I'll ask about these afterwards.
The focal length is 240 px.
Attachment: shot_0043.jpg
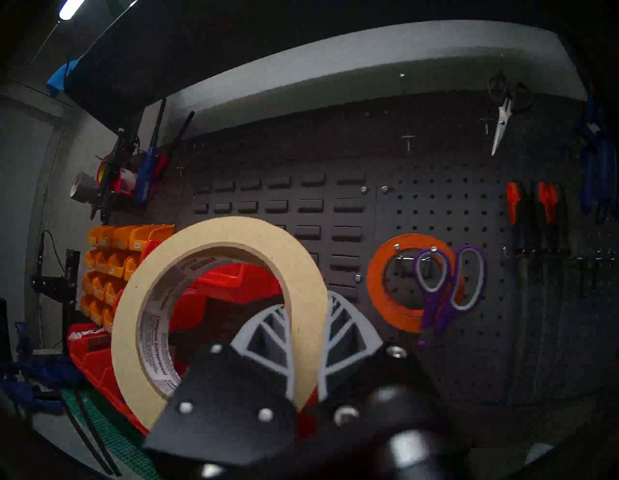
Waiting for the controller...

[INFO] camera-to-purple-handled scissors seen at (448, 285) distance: 23 centimetres
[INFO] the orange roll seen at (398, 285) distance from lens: 36 centimetres
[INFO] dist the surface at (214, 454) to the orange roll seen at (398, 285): 36 centimetres
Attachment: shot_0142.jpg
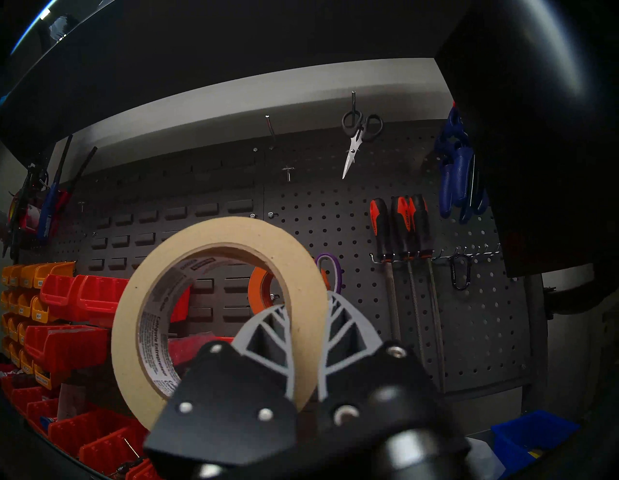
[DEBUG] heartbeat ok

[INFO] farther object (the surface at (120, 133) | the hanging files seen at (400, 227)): The surface at (120, 133)
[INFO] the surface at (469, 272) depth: 35 centimetres
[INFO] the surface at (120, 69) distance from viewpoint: 45 centimetres
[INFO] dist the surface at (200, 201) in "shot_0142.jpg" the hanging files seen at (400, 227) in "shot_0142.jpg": 39 centimetres
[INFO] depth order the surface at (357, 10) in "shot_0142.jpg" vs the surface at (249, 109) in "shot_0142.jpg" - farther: The surface at (249, 109) in "shot_0142.jpg"
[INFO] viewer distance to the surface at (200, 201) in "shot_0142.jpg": 48 centimetres
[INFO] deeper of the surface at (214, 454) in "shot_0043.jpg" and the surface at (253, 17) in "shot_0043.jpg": The surface at (253, 17) in "shot_0043.jpg"
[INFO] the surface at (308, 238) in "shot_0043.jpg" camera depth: 44 centimetres
